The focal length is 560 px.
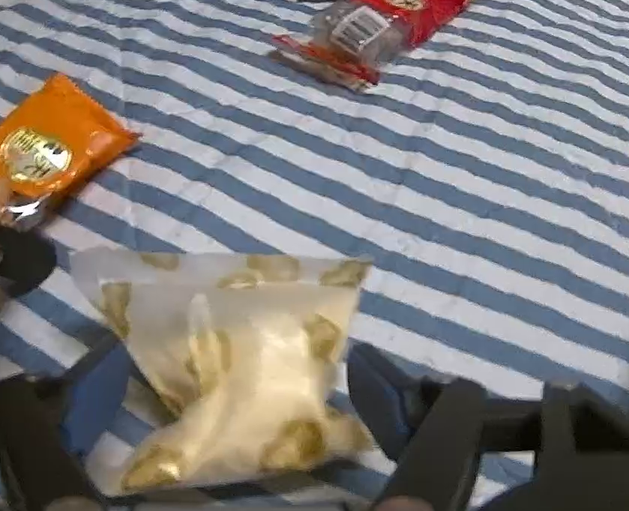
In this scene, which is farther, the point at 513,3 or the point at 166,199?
the point at 513,3

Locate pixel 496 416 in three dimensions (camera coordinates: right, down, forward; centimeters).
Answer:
(3.2, 2.8, 8.9)

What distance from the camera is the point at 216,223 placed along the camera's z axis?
0.217 meters

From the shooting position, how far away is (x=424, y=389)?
0.100 meters

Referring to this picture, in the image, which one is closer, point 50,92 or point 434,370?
point 434,370

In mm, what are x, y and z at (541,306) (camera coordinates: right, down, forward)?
(88, 20, 203)

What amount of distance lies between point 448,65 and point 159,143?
0.156 metres

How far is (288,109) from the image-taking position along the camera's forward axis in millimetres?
259

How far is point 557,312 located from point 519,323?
0.018m

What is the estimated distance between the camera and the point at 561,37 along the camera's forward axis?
0.983ft

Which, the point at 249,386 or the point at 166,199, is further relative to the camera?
the point at 166,199

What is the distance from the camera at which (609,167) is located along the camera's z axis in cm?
24.2

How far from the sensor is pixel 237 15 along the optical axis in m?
0.305

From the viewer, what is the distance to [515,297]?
205 millimetres

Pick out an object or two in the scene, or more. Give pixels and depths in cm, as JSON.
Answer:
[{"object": "cream patterned bag", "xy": [248, 360], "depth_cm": 13.2}]

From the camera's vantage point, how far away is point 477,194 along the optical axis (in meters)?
0.232

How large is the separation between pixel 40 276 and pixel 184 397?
0.251 ft

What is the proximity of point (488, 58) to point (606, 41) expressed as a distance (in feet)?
0.312
